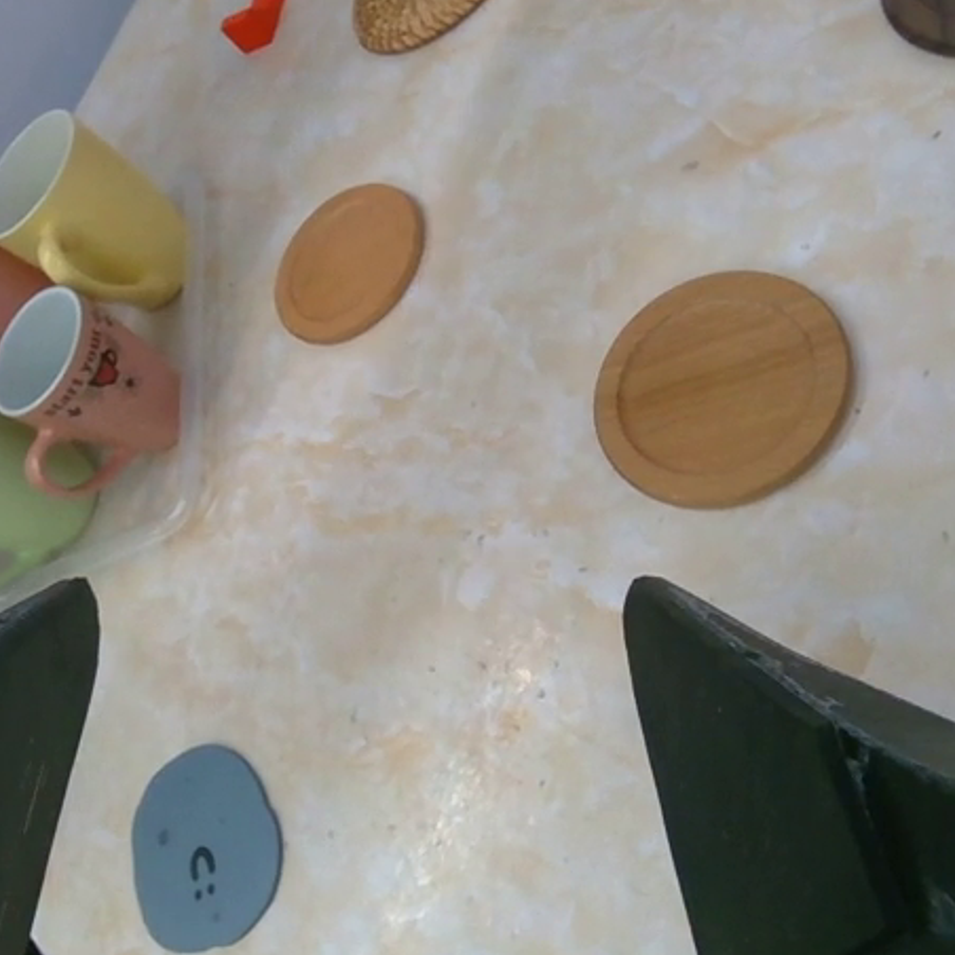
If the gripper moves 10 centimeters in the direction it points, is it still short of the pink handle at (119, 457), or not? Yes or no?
Yes.
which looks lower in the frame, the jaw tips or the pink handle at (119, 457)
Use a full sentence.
The jaw tips are lower in the frame.
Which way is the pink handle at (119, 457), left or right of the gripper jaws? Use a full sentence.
To grasp the pink handle at (119, 457), the jaws have to slide left.
